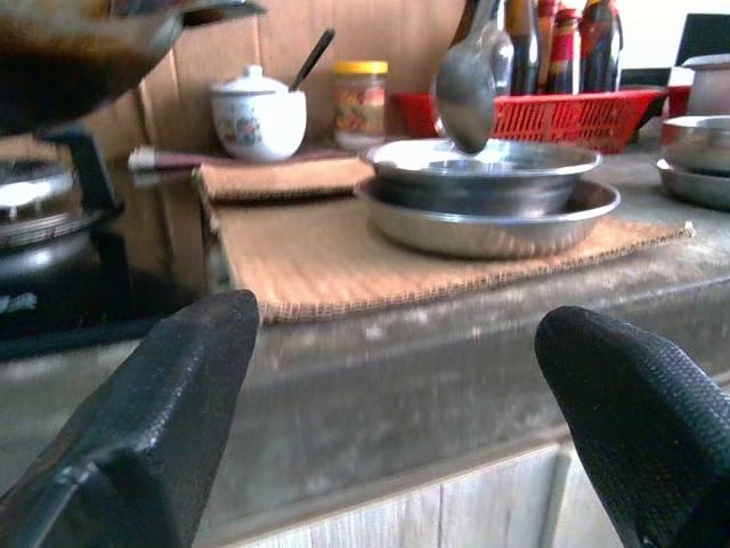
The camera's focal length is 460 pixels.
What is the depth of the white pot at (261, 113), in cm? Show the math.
Physical span ≈ 11.6 cm
Edge pixels: (213, 113), (306, 113)
Span in the image = 306 - 213 = 93 px
Distance from the camera = focal length * physical span / span in the image = 460 * 11.6 / 93 = 57.4 cm
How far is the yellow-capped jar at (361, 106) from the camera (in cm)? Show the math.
Physical span ≈ 6.9 cm
Edge pixels: (335, 106), (384, 106)
Span in the image = 384 - 335 = 49 px
Distance from the camera = focal length * physical span / span in the image = 460 * 6.9 / 49 = 64.8 cm
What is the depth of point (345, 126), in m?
0.66
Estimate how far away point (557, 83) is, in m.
0.63
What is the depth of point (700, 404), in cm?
6.2
